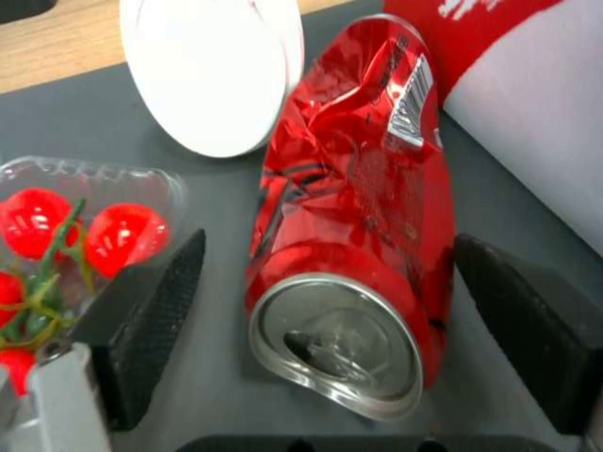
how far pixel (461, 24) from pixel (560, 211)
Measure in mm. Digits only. 77
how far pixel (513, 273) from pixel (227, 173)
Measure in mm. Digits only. 146
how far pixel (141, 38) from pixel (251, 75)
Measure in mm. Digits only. 55
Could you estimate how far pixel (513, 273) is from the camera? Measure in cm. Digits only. 8.8
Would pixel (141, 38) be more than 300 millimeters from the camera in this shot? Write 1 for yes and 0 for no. 0
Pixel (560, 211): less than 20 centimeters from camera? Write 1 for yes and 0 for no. 1
